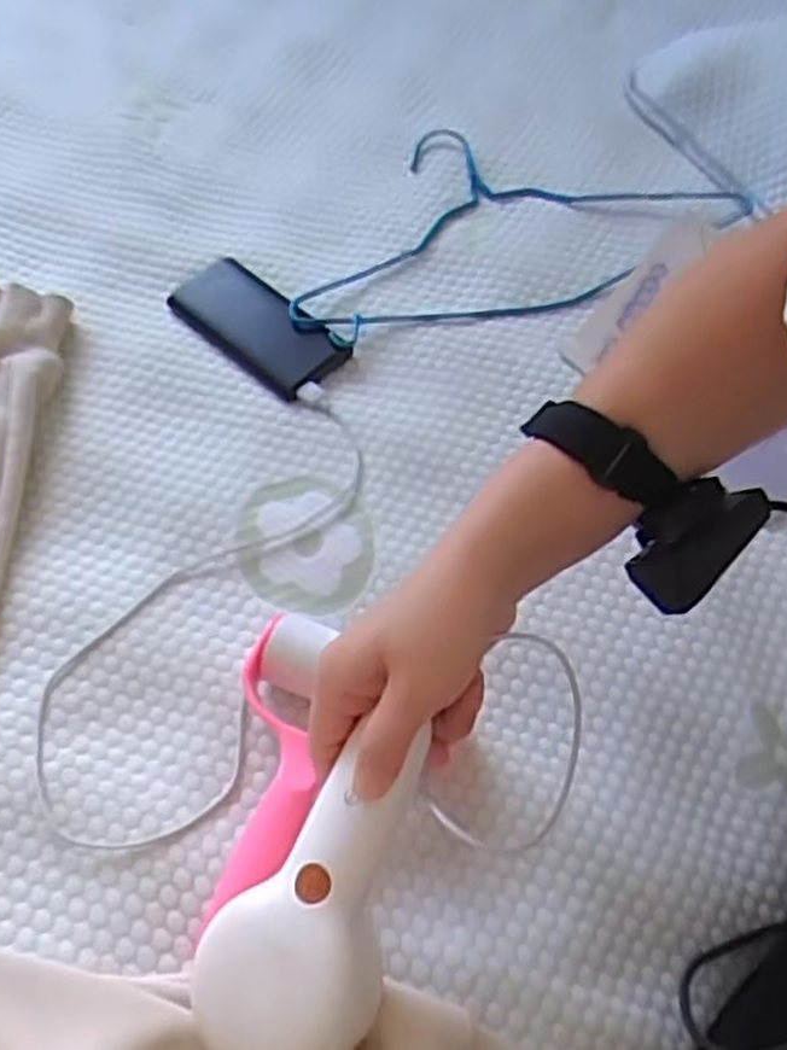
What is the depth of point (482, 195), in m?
0.77
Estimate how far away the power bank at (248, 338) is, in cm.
72.1
